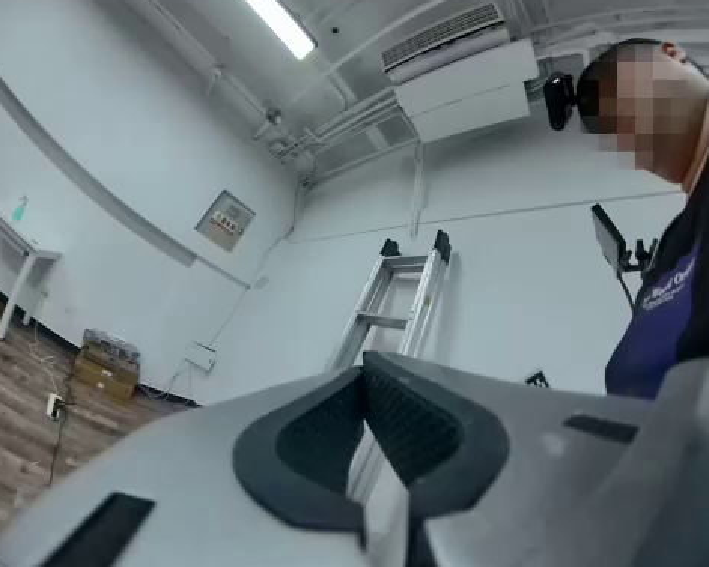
Tell me how far into the scene pixel (211,217) sits, measured from the camera. In m, please. Answer: 2.09 m
From the camera's point of view, which is nearer: pixel (342,127) or pixel (307,182)? Answer: pixel (342,127)
Quick one: pixel (268,182) or pixel (292,281), which is farther out from the camera? Answer: pixel (268,182)
distance camera pixel (346,190)
In m, please. Answer: 2.39 m
Tell me how far into the scene pixel (271,259) sits, measured from the camera. In m, please. Answer: 2.57 m
